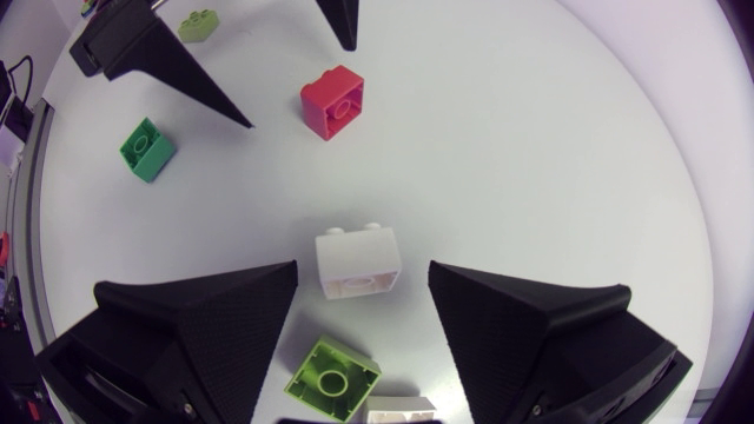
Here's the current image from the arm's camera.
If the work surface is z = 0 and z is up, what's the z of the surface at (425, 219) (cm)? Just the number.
0.0
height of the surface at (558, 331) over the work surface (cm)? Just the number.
9.0
